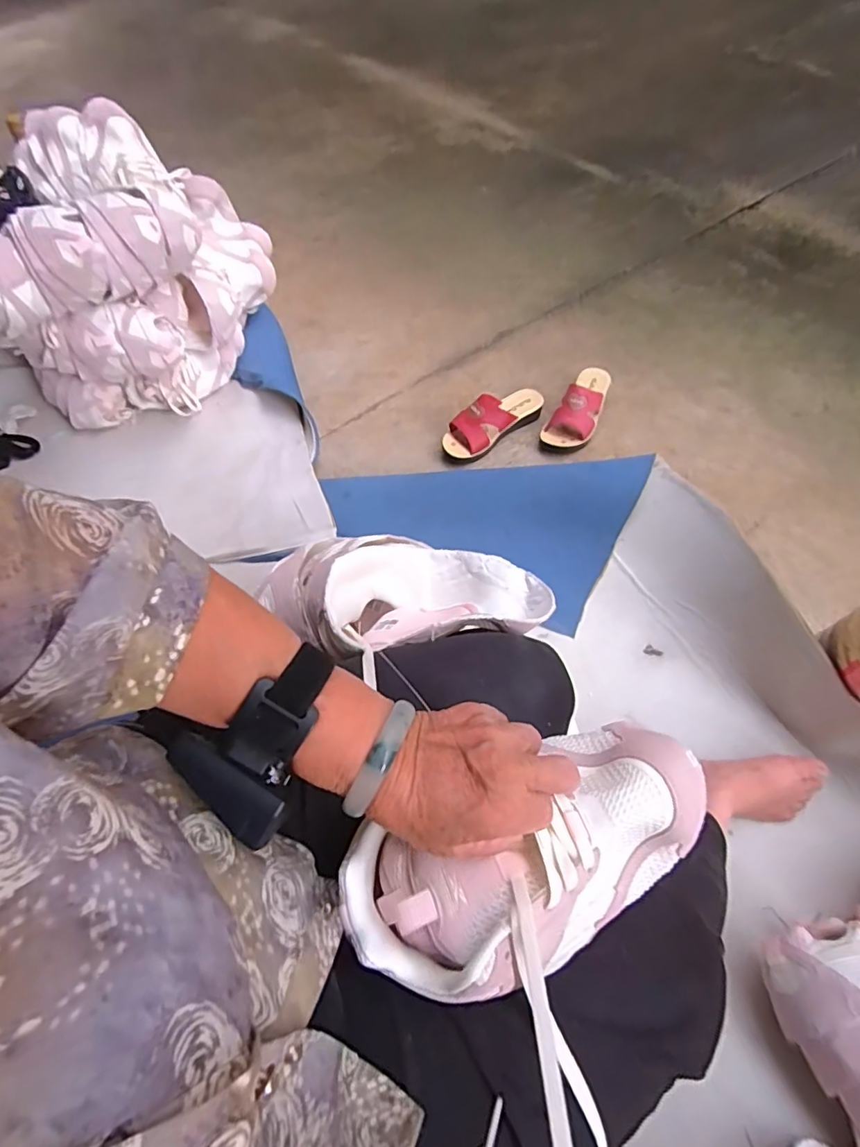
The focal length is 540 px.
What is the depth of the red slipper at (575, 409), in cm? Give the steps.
Opposite edges: (603, 369), (552, 450)
Actual span across the line of sight ~ 18.6 cm
Apparent span = sqrt((603 - 552)**2 + (450 - 369)**2) = 96 px
Depth = focal length * actual span / apparent span = 540 * 18.6 / 96 = 104.6 cm
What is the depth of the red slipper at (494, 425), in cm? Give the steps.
Opposite edges: (445, 455), (536, 390)
Actual span across the line of sight ~ 21.4 cm
Apparent span = sqrt((536 - 445)**2 + (455 - 390)**2) = 112 px
Depth = focal length * actual span / apparent span = 540 * 21.4 / 112 = 103.2 cm
